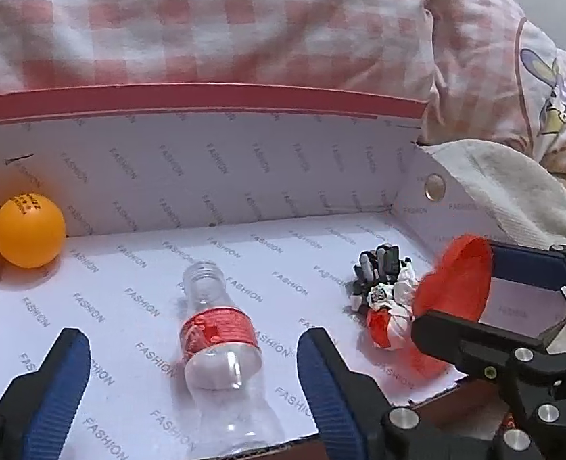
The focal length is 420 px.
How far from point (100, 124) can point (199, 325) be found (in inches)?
4.42

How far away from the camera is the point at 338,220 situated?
0.291 meters

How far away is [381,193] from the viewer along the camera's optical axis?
0.984 ft

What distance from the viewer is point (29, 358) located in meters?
0.149

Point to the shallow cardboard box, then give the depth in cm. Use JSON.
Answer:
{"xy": [183, 180], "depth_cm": 23.1}

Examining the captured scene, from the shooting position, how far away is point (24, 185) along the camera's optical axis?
0.613ft

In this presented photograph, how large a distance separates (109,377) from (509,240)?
0.739 ft

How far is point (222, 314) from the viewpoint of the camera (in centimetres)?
15.9

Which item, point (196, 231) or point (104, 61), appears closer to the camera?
point (104, 61)

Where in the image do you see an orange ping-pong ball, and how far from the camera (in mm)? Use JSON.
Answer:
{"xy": [29, 231], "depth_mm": 174}

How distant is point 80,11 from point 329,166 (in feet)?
0.578

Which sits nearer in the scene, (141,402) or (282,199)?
(141,402)

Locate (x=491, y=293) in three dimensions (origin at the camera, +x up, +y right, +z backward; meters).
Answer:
(-0.038, 0.130, -0.231)

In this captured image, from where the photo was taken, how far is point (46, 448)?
0.229 feet

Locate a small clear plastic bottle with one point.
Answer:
[222,356]

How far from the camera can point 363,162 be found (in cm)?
27.5

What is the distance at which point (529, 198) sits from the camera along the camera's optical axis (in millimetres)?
368

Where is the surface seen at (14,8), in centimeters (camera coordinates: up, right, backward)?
(11.2, -12.6, -15.1)

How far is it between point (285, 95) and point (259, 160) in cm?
4.3
